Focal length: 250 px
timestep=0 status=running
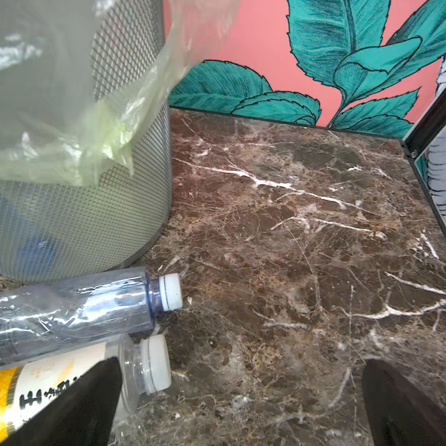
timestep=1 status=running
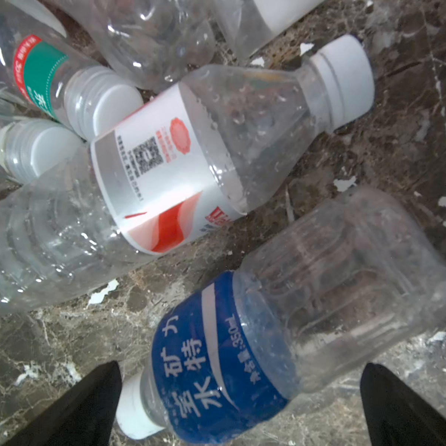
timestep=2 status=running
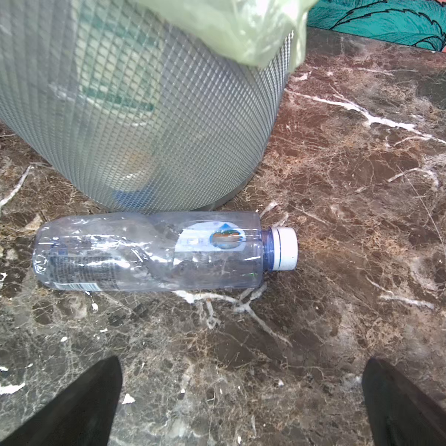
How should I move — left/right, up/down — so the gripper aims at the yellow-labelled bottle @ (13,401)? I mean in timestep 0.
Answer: The alignment correction needed for the yellow-labelled bottle @ (13,401) in the end effector's frame is 5.8 inches to the left and 3.1 inches down.
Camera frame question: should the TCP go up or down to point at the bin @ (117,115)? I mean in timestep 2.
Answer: To face the bin @ (117,115) head-on, the arm should shift in its camera frame up.
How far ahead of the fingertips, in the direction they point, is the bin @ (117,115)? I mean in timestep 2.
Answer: Measured along the approach axis, the fingertips are short of the bin @ (117,115) by 2.8 inches.
